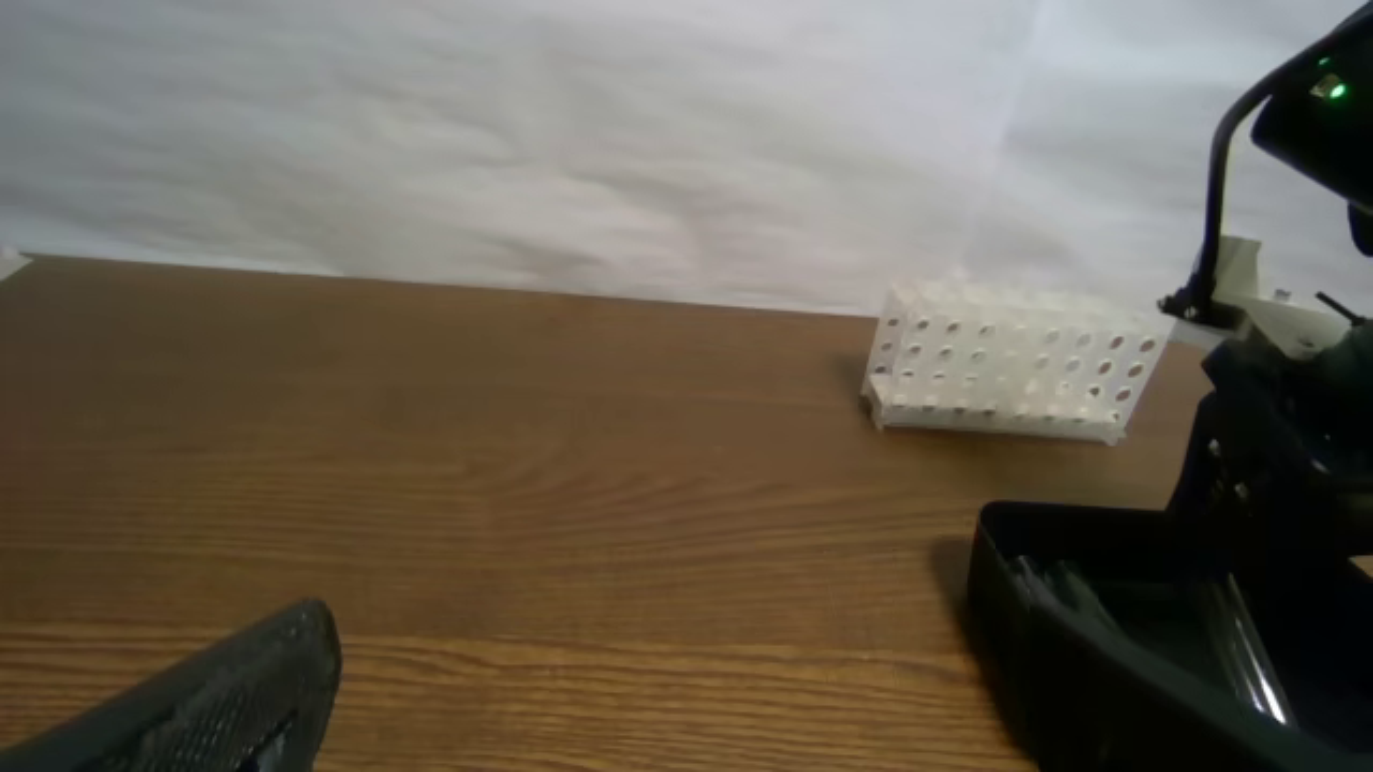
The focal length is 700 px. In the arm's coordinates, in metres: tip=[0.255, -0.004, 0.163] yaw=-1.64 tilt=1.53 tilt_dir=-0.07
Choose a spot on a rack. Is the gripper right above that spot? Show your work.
Rack: at (1009, 367)
Where the gripper would land: below the image
Gap right in the image ≈ 0.226 m
Gap up in the image ≈ 0.353 m
Image right, in the arm's axes = (cos(yaw), sin(yaw)) = (cos(-1.64), sin(-1.64)) = (-0.069, -0.998)
Image up, in the arm's axes = (-sin(yaw), cos(yaw)) = (0.998, -0.069)
Move = gap right · image right + gap up · image up = 0.226 · (-0.069, -0.998) + 0.353 · (0.998, -0.069) = (0.337, -0.250) m
New position = tip + move = (0.255, -0.004) + (0.337, -0.250) = (0.592, -0.254) m
Distance to move = √(0.337² + (-0.250)²) = 0.420 m
Lined up (within 0.02 m)? 0.420 ≥ 0.02, so no
